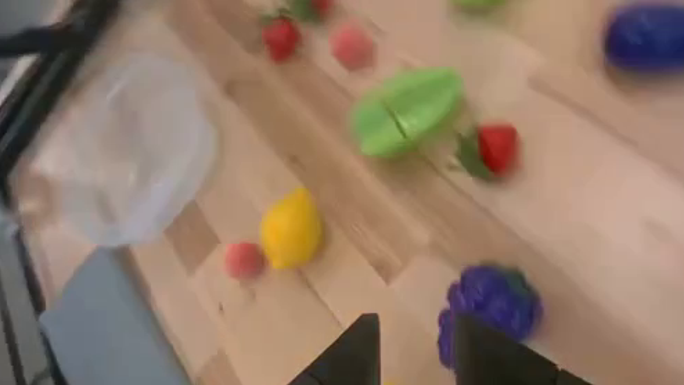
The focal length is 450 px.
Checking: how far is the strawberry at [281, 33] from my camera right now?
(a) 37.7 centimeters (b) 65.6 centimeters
a
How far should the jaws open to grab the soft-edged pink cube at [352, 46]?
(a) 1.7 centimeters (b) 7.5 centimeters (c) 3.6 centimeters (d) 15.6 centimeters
c
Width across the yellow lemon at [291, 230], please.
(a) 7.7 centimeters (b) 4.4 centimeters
b
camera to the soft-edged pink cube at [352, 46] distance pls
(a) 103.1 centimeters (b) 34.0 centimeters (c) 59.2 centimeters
b
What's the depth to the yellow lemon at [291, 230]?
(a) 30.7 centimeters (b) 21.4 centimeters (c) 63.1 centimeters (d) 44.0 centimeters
a
